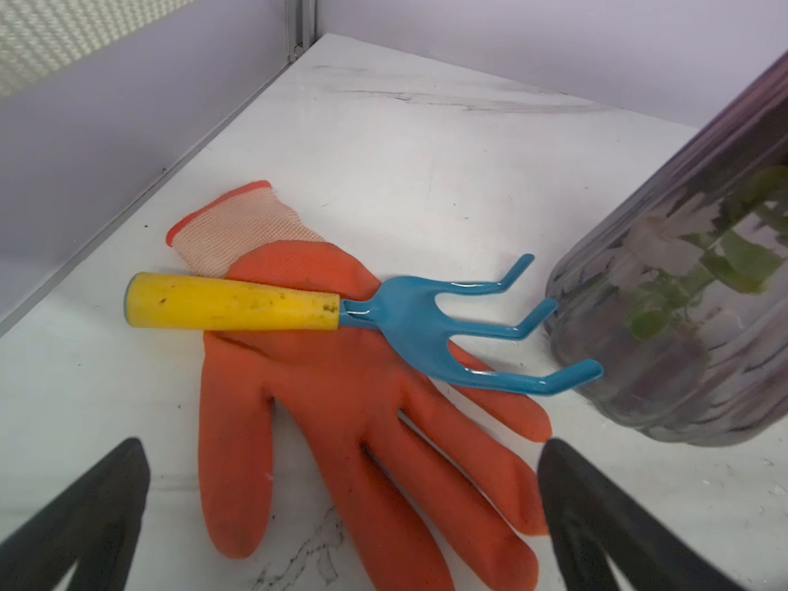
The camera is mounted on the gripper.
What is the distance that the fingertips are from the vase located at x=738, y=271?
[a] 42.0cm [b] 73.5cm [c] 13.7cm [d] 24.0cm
c
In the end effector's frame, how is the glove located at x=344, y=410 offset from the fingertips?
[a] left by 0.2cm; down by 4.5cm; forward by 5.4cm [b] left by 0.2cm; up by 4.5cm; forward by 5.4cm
a
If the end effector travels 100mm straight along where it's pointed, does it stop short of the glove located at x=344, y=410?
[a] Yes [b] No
b
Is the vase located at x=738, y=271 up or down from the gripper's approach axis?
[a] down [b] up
b
